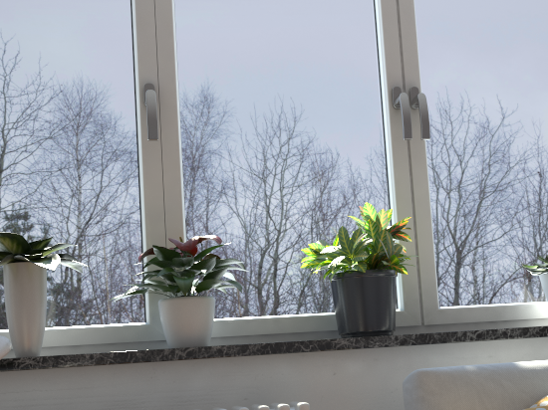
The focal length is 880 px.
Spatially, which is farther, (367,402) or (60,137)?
(60,137)

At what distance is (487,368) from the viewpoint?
2099 mm

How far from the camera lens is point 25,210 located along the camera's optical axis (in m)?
2.54

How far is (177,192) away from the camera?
2583 millimetres

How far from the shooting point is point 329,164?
273 cm

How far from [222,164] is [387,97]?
559 mm

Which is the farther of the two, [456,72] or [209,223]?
[456,72]

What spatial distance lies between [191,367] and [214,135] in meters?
0.74

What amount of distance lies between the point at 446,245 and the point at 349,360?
0.59 m

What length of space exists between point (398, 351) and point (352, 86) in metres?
0.88

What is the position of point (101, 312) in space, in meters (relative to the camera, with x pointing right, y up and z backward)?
(-0.49, -0.31, -2.52)

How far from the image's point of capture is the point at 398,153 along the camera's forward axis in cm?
273

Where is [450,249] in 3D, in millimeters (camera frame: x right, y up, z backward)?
(556, -139, -2748)

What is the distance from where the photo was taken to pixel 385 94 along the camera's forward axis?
9.10 ft

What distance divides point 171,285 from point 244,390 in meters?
0.33

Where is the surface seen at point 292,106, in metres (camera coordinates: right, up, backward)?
(0.06, 0.30, -2.74)

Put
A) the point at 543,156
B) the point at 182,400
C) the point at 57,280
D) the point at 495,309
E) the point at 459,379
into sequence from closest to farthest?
the point at 459,379
the point at 182,400
the point at 57,280
the point at 495,309
the point at 543,156

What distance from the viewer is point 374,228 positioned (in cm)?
248

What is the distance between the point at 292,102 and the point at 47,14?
0.76m

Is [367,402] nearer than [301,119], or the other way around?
[367,402]

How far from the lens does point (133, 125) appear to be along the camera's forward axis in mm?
2639

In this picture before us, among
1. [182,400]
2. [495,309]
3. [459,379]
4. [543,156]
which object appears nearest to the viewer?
[459,379]

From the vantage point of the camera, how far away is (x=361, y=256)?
237 cm
